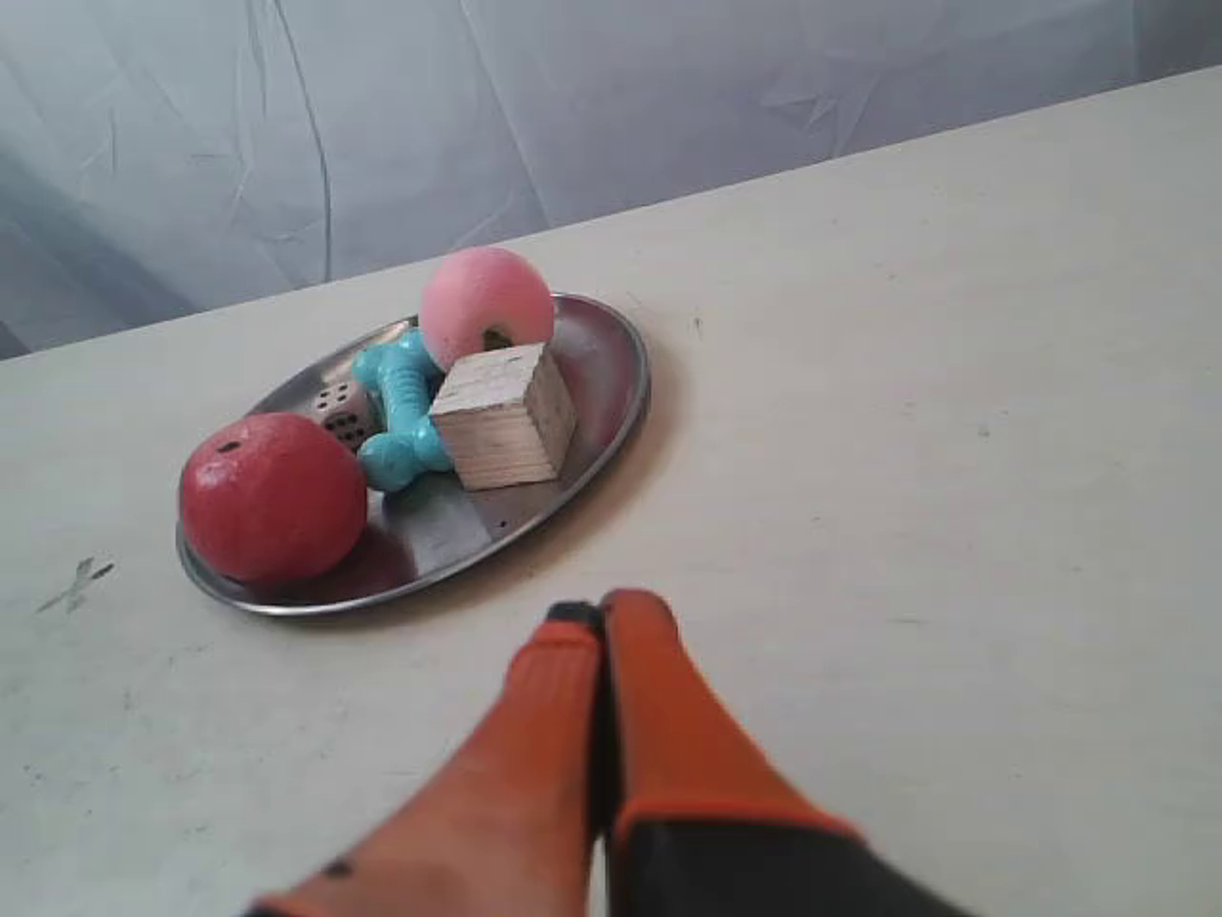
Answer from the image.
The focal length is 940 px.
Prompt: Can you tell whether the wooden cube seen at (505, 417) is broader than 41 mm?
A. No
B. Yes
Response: B

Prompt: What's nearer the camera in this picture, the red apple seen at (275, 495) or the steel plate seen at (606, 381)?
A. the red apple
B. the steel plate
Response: A

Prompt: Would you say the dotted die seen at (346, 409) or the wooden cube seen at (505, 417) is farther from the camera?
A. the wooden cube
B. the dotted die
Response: B

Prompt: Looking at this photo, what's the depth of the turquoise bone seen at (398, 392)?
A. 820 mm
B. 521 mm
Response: B

